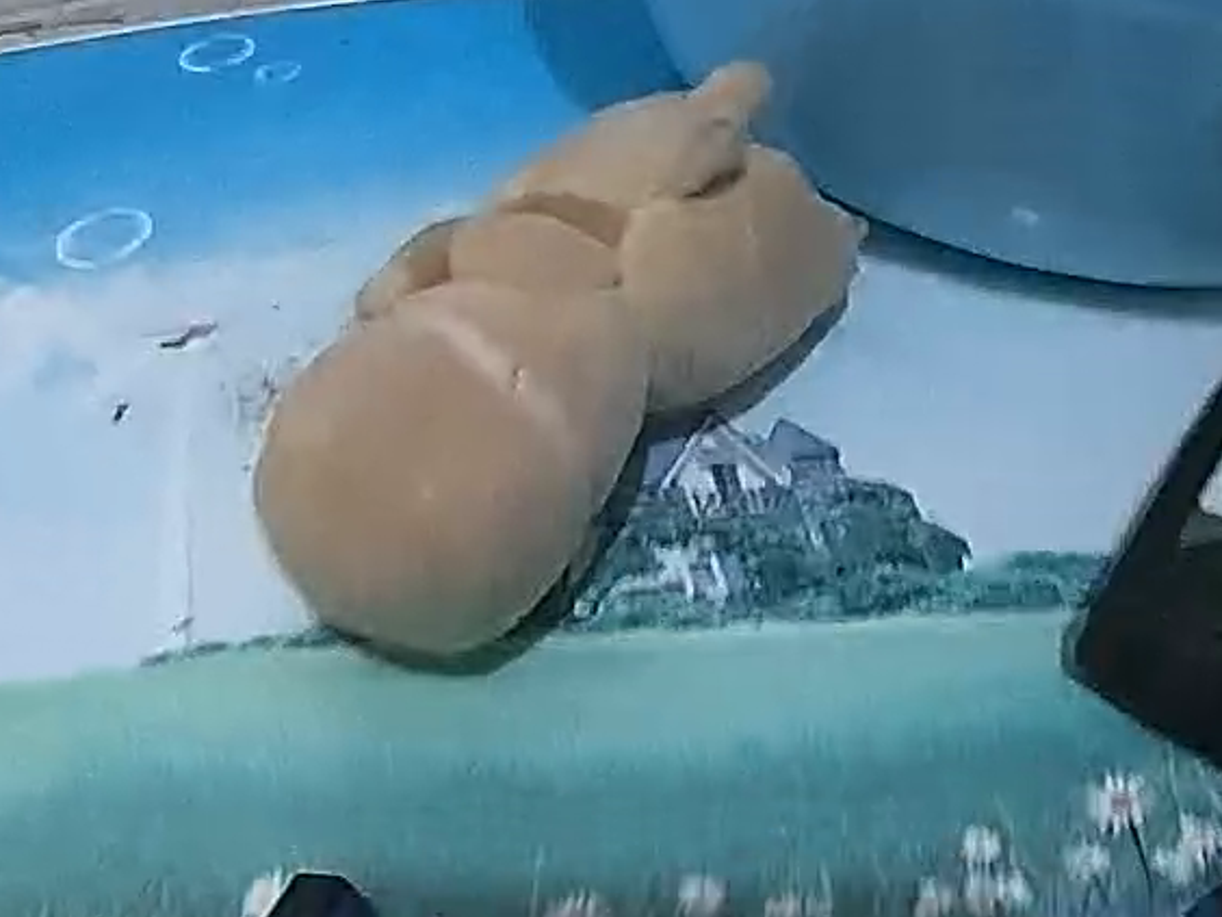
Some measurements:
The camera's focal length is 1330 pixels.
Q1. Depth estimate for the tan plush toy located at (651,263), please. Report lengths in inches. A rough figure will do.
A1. 7

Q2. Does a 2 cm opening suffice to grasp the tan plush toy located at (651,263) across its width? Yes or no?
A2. No.

